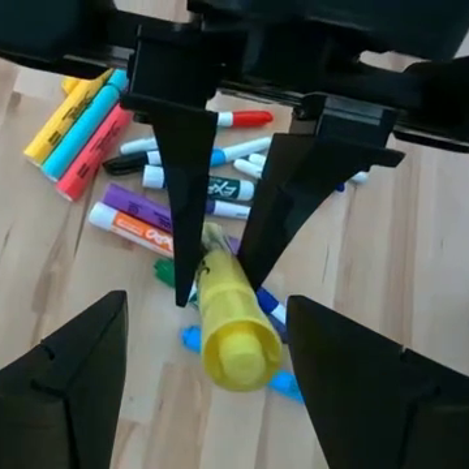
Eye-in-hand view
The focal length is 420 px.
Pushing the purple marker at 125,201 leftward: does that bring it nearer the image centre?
no
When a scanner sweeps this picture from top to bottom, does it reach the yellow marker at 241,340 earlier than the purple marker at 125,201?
no
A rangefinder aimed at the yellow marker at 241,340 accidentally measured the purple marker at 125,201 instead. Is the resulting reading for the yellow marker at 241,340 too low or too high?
too high
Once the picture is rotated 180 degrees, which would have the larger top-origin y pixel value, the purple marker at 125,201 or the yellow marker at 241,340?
the purple marker
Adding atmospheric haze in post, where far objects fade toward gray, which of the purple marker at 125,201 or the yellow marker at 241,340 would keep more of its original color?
the yellow marker
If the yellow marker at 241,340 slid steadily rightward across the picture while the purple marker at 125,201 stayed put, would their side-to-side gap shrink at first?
no
